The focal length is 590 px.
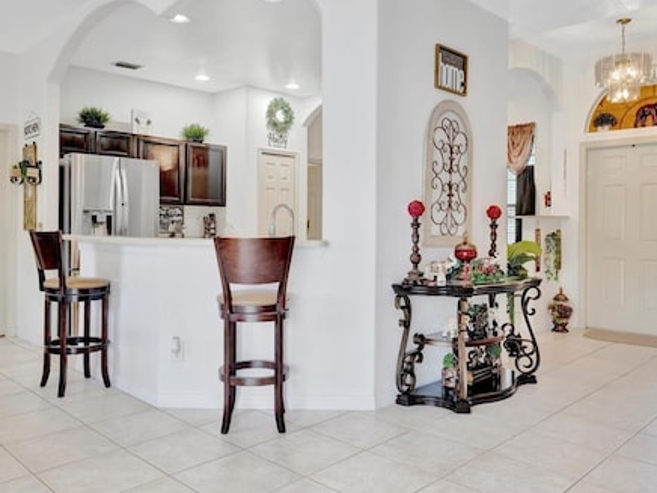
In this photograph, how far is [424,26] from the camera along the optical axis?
12.6 feet

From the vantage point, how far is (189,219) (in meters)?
7.08

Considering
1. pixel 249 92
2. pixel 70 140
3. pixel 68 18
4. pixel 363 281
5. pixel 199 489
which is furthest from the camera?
pixel 249 92

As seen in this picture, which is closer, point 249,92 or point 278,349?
point 278,349

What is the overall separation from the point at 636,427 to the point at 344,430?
1.58 m

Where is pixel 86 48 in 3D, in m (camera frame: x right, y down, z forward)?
(-2.35, -1.91, 5.51)

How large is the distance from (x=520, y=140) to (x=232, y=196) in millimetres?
3460

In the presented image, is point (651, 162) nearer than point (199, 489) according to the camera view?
No

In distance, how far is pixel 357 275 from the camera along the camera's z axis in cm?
351

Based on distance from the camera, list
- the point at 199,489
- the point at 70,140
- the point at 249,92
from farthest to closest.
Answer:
the point at 249,92
the point at 70,140
the point at 199,489

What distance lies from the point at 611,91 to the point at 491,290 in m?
2.67

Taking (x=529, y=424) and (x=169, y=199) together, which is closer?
(x=529, y=424)

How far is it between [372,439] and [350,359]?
0.59 meters

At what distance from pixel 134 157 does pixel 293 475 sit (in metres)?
4.54

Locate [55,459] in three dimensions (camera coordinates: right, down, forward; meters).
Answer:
(-1.27, 0.98, 2.69)

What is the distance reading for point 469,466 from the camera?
2.71 metres

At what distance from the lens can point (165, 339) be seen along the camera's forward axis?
349 centimetres

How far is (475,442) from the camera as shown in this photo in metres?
3.01

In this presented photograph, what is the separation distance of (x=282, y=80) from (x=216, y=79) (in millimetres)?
770

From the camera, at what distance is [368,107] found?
346cm

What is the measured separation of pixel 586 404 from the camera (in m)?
3.67

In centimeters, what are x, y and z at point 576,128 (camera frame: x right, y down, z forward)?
(261, -125, 627)

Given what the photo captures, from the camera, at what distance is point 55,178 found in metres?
5.20
